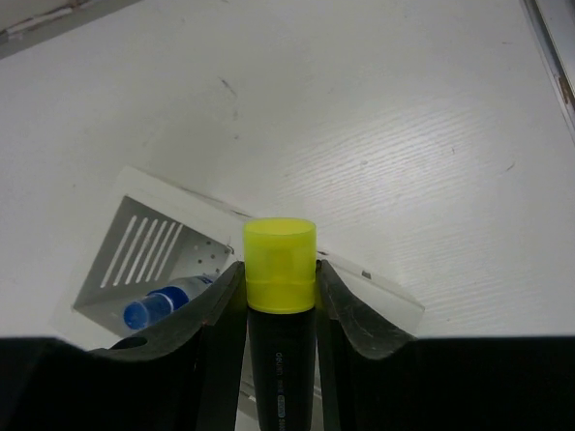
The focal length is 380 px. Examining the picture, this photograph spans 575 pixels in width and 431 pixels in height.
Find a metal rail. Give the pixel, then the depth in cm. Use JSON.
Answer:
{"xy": [565, 72], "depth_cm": 30.7}

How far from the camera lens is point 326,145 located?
336 millimetres

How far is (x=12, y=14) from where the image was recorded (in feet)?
1.376

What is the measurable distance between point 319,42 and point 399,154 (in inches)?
4.98

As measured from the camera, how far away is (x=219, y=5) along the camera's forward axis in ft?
1.219

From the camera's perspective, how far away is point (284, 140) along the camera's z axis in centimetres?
34.4

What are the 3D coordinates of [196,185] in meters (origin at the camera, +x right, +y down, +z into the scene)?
(-0.084, -0.028, 0.357)

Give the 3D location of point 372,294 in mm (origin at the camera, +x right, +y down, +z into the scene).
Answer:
(43, 40, 192)

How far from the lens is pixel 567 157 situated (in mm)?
296

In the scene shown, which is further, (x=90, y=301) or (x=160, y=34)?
(x=160, y=34)

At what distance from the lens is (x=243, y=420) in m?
0.199

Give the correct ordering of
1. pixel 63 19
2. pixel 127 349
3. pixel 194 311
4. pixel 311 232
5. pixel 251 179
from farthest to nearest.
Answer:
pixel 63 19 > pixel 251 179 > pixel 311 232 > pixel 194 311 > pixel 127 349

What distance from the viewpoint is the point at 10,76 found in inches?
16.30

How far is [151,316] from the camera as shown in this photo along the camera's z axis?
19.1 centimetres

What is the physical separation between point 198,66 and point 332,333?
347 millimetres

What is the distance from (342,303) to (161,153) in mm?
313

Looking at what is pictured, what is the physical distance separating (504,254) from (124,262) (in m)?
0.283

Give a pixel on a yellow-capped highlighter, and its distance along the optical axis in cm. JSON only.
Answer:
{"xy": [281, 315], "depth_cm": 13.9}

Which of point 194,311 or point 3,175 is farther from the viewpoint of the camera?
point 3,175
